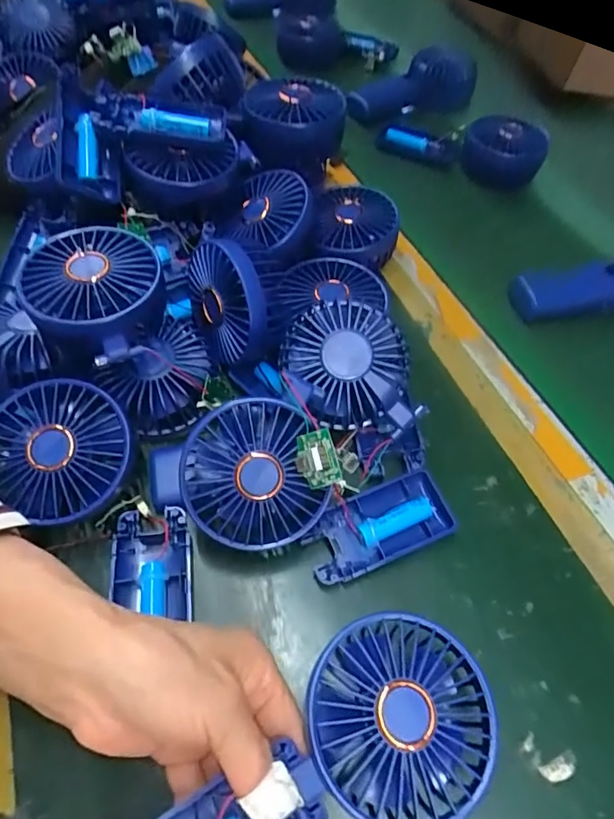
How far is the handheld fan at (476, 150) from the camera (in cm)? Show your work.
Edges: (387, 126), (534, 177)
True span: about 17.5 cm
Span in pixels = sqrt((534 - 387)^2 + (177 - 126)^2) = 156 px
Focal length: about 490 px
Distance = focal length * true span / span in pixels = 490 * 17.5 / 156 = 55.0 cm
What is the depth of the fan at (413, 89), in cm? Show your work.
Edges: (346, 97), (476, 75)
True span: about 16.3 cm
Span in pixels = sqrt((476 - 346)^2 + (97 - 75)^2) = 132 px
Distance = focal length * true span / span in pixels = 490 * 16.3 / 132 = 60.5 cm
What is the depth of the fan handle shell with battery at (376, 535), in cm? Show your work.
Edges: (313, 573), (448, 509)
True span: about 9.4 cm
Span in pixels = sqrt((448 - 313)^2 + (573 - 509)^2) = 149 px
Distance = focal length * true span / span in pixels = 490 * 9.4 / 149 = 30.9 cm
